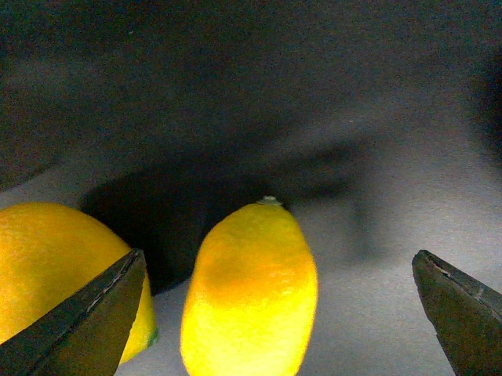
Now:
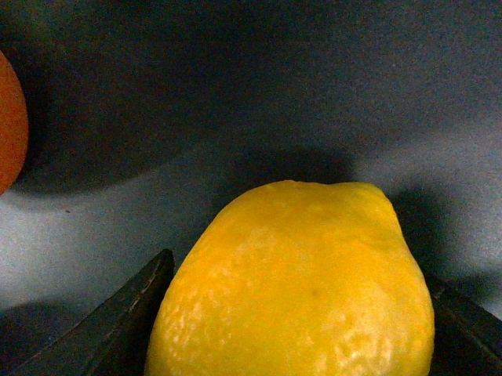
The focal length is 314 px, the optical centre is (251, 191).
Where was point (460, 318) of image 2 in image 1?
on the gripper
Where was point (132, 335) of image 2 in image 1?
on the gripper
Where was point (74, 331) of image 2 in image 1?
on the gripper
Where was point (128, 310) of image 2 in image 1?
on the gripper
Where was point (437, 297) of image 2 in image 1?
on the gripper
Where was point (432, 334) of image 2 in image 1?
on the gripper
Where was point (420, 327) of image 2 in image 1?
on the gripper
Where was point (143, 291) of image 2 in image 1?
on the gripper
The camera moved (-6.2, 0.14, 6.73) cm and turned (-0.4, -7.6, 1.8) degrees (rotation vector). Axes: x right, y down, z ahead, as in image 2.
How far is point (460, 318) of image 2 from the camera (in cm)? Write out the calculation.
Same point in image 1: it moves with the camera, so can't triangulate
Depth ~ 6.8 cm
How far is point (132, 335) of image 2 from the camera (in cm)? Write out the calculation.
Same point in image 1: it moves with the camera, so can't triangulate
Depth ~ 7.0 cm
